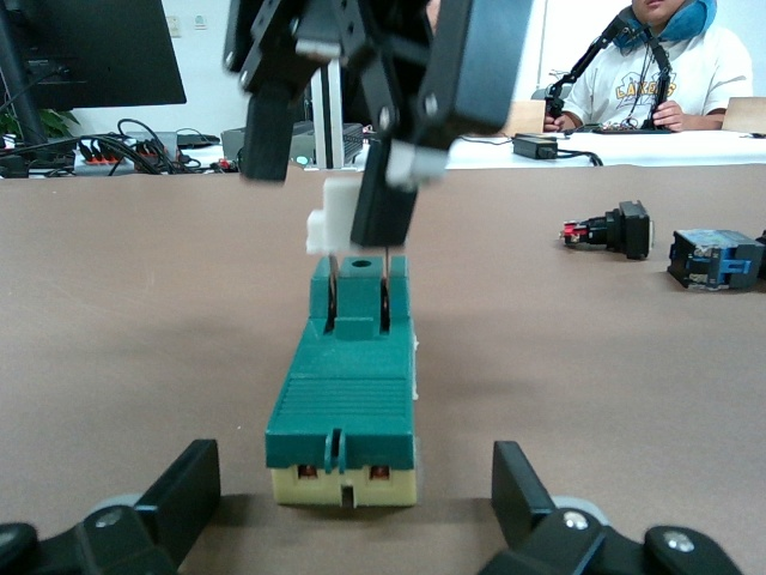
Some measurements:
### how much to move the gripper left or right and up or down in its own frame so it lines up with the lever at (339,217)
Go 0.9 cm left and 9.0 cm up.

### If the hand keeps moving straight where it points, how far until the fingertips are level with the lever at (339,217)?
Estimated 3.2 cm.

